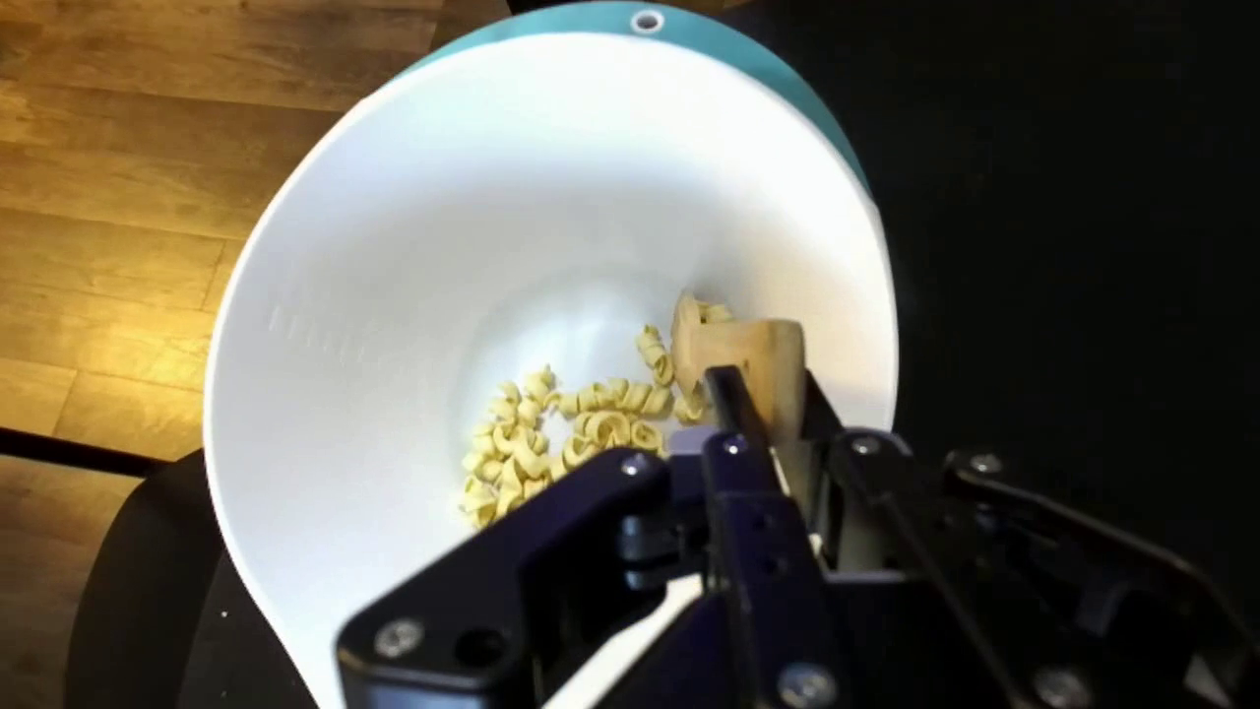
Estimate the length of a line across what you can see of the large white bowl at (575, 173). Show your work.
Actual span ~ 28.4 cm
Opposite edges: (209, 473), (837, 152)
Apparent span = sqrt((837 - 209)**2 + (473 - 152)**2) = 705 px
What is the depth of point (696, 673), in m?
0.082
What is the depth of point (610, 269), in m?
0.415
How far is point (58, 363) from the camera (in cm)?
137.8
